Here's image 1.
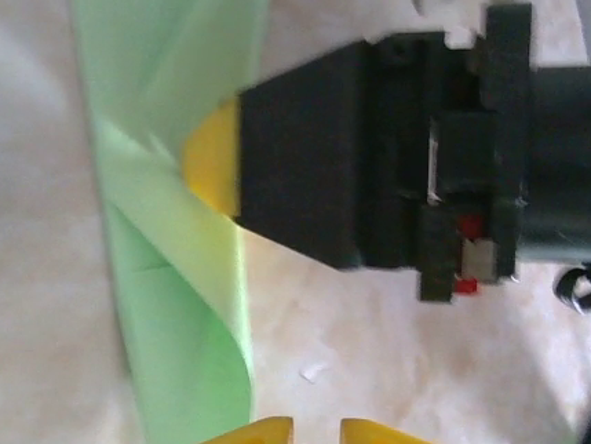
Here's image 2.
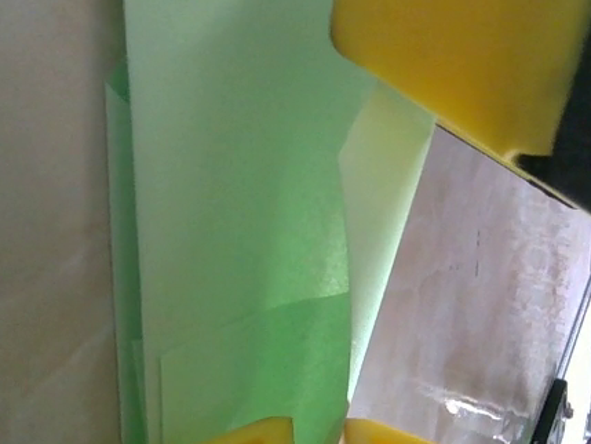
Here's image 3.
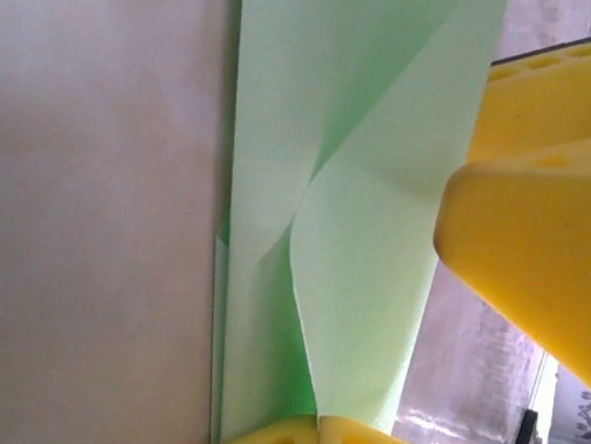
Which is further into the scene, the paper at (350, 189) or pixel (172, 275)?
The paper at (350, 189).
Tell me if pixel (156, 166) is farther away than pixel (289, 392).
No.
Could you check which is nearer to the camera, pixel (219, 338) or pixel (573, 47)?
Pixel (219, 338).
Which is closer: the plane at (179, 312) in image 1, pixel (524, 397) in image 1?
The plane at (179, 312) in image 1.
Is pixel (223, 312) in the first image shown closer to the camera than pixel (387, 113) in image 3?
No.
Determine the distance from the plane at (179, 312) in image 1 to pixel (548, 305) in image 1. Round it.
31 cm.
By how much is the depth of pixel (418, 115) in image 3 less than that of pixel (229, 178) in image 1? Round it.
5 cm.
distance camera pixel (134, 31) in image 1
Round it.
18 cm.
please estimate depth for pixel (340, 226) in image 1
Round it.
14 cm.
